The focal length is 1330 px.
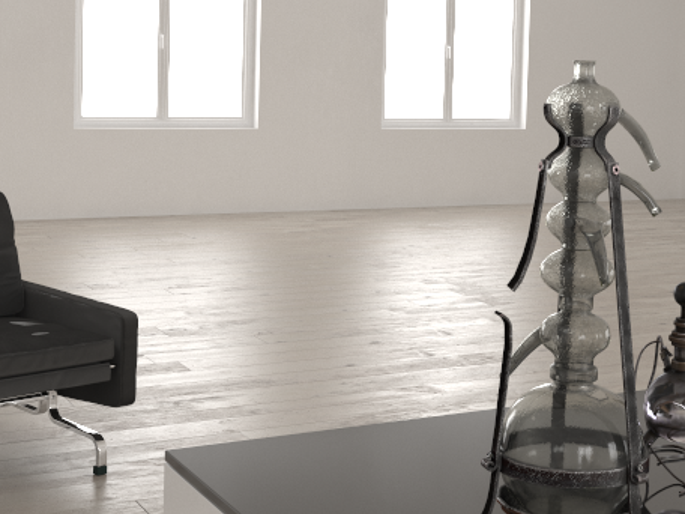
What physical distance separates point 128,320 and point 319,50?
8654 mm

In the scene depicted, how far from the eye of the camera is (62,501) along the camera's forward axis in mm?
4741

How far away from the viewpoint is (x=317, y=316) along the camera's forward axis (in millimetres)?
8022

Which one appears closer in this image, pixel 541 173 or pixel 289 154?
pixel 541 173

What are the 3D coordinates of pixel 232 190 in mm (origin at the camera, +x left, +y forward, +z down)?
(1065, 13120, -660)

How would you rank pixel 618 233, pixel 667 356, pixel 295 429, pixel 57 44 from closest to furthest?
pixel 618 233, pixel 667 356, pixel 295 429, pixel 57 44

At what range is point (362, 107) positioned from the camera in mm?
13584

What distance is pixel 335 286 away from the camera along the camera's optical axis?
907 centimetres

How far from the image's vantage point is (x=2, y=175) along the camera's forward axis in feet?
40.0

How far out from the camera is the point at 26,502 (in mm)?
4725

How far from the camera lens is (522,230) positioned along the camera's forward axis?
1221 centimetres

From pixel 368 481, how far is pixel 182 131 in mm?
10965

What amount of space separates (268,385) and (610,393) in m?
4.55

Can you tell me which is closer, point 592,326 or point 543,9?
point 592,326

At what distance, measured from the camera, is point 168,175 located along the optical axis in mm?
12833

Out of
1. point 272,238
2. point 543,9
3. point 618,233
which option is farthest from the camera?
point 543,9

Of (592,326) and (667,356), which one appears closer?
(592,326)

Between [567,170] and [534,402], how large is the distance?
12.9 inches

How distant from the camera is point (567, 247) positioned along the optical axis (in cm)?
184

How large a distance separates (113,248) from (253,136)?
2.87 m

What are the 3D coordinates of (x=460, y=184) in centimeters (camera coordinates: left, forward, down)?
(-126, 1420, -78)

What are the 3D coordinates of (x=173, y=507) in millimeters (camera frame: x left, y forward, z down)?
(265, 2209, 396)

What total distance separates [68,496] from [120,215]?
8082mm
